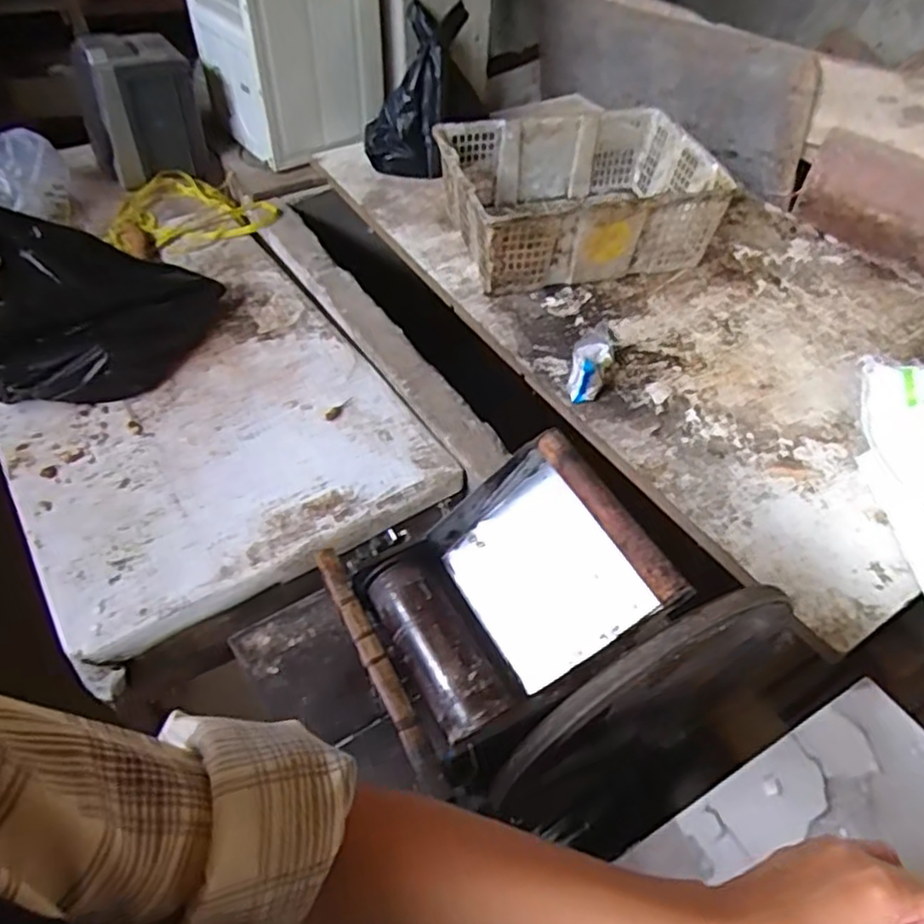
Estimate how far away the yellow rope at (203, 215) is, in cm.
140.3
